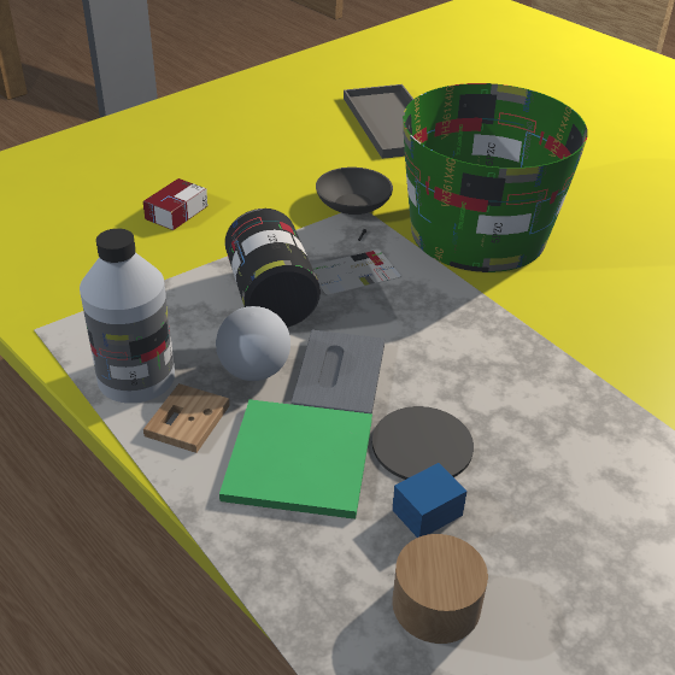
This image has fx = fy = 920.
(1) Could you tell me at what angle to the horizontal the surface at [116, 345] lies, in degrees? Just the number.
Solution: 90
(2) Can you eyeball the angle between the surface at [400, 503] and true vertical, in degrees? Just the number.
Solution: 1
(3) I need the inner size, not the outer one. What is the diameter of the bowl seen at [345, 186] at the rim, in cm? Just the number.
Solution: 8.4
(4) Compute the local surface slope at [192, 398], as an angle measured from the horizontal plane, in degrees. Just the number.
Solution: 0
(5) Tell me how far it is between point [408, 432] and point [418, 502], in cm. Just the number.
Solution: 10.1
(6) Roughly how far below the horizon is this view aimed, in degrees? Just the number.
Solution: 40
